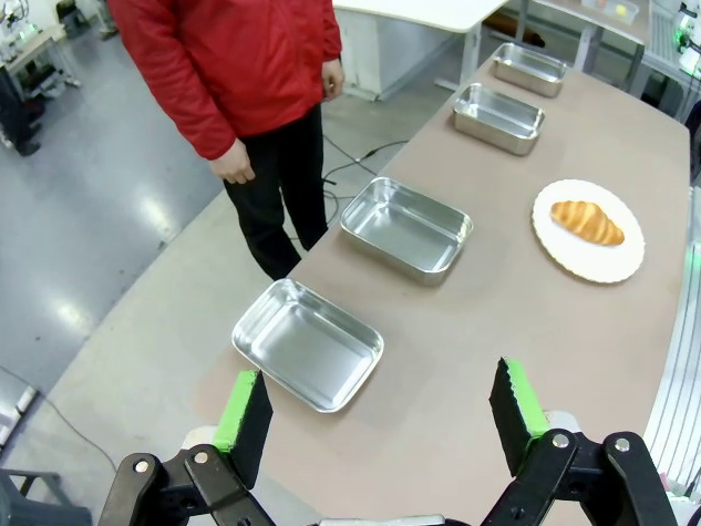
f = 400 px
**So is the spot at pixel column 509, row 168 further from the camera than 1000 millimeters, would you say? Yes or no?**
no

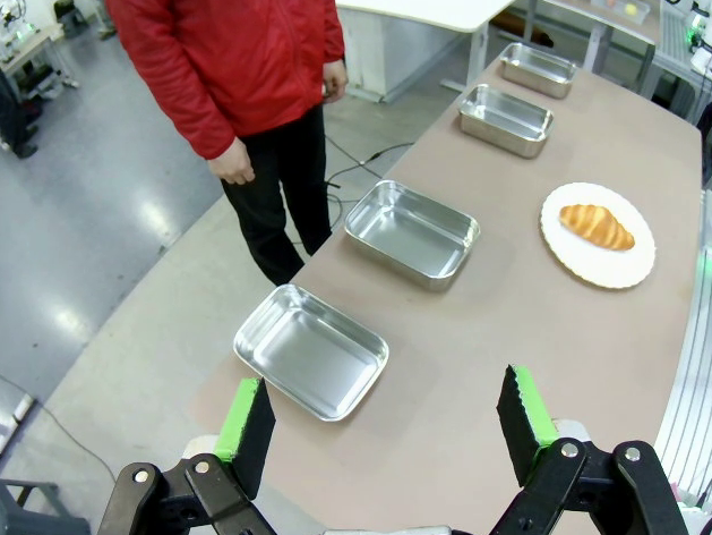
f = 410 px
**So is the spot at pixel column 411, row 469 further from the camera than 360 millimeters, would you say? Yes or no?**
yes

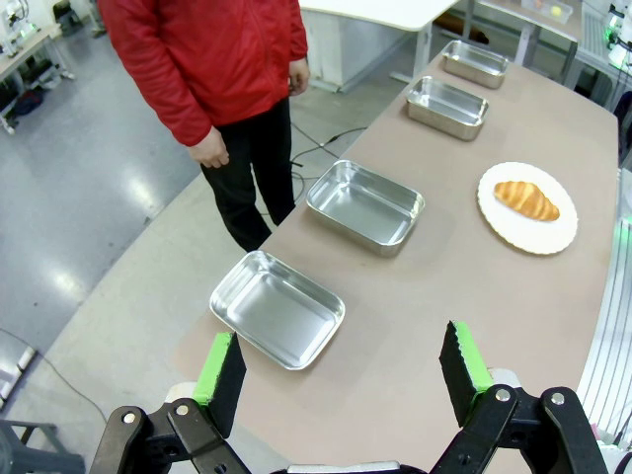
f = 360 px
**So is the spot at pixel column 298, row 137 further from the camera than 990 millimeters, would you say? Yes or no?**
yes

